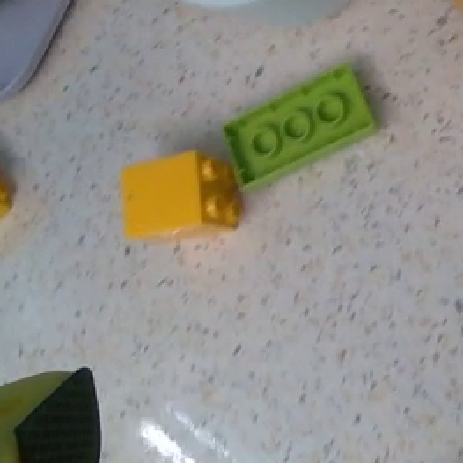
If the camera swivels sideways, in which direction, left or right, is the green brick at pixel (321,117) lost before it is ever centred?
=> Left.
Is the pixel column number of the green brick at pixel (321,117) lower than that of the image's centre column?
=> No.
